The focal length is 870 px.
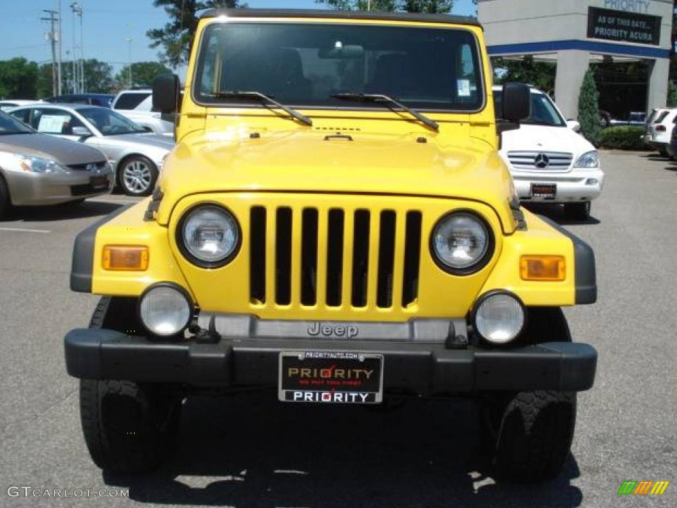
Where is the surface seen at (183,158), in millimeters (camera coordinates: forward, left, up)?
(3855, 689, 426)

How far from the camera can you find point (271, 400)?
4807 millimetres

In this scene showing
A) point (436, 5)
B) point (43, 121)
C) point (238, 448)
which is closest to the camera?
point (238, 448)

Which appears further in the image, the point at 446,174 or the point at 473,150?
the point at 473,150

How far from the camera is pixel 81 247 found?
337 centimetres

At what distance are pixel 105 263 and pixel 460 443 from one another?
199cm

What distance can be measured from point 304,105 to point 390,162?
47.9 inches

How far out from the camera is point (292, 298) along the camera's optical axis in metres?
3.32

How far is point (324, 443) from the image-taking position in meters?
4.24

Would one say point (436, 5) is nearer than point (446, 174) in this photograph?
No

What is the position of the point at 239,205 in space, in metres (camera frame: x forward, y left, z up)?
(3.26, 0.37, 0.18)

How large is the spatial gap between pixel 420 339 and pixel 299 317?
1.54ft

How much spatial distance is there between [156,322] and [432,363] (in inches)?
40.7

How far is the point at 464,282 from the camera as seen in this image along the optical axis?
3.31 metres

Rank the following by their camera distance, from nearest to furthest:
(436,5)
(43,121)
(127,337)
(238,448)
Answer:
(127,337)
(238,448)
(43,121)
(436,5)

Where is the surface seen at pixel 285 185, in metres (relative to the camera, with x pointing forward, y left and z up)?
(3.28, 0.20, 0.26)

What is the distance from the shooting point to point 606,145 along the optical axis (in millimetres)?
32571

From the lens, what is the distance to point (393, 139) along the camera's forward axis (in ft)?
14.4

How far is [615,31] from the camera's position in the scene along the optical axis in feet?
104

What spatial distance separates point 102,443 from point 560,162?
9456 mm

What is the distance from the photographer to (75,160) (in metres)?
11.6

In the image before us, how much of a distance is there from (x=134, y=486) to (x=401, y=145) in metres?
1.95

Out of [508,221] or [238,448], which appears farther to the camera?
[238,448]
